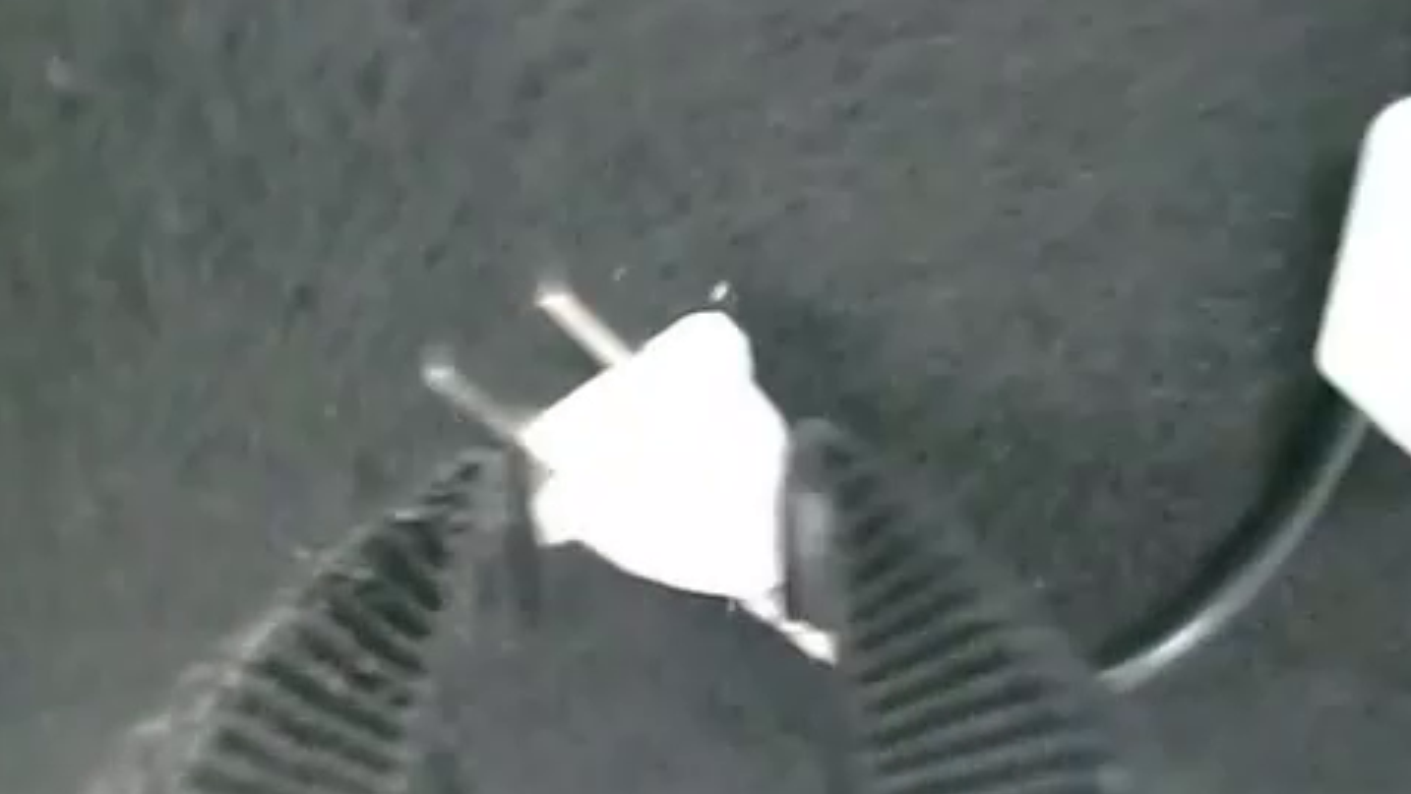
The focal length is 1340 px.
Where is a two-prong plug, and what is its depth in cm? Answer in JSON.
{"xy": [665, 438], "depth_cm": 12.8}
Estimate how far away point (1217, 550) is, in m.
0.147
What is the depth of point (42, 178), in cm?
13.1
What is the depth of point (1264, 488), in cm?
14.4
